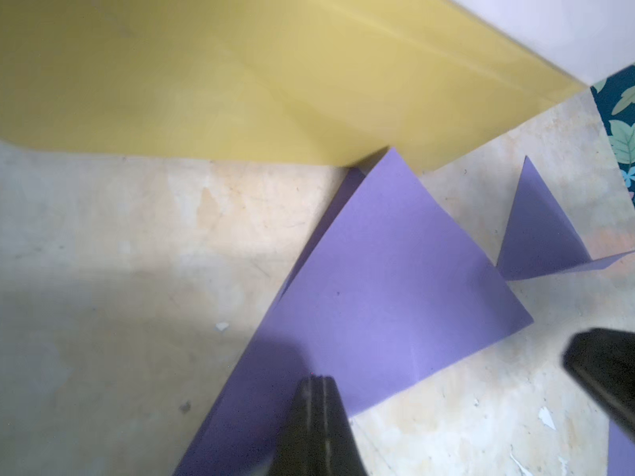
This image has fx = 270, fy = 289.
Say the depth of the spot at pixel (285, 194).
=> about 12 centimeters
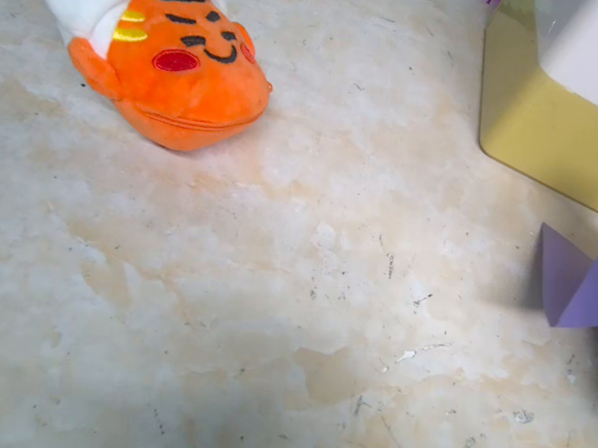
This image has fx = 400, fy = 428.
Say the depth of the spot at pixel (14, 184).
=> about 23 centimeters
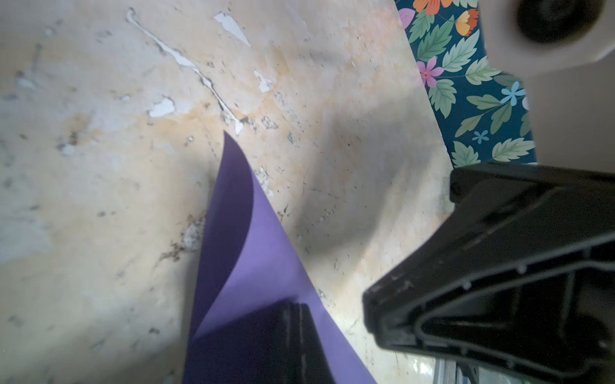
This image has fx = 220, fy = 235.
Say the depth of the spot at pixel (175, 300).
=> about 7 centimeters
